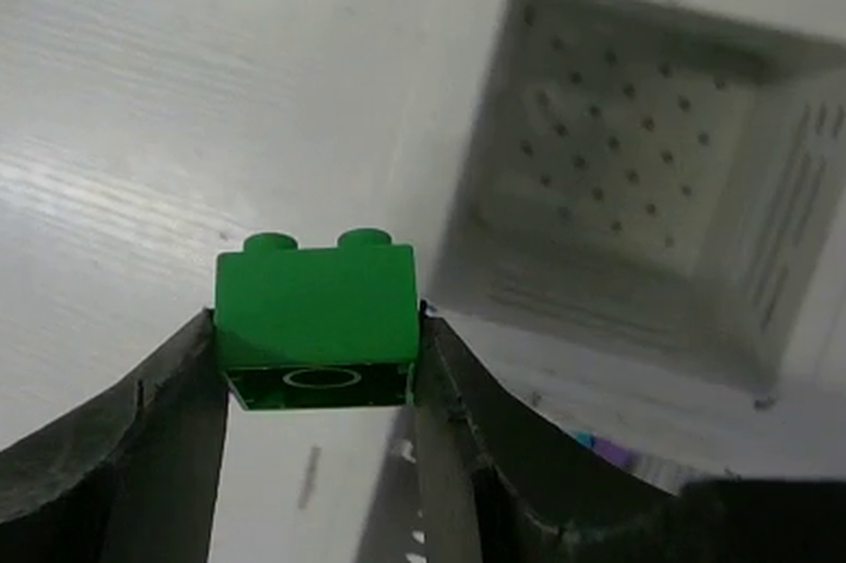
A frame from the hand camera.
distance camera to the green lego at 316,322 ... 13.0 centimetres.
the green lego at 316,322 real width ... 3.1 centimetres.
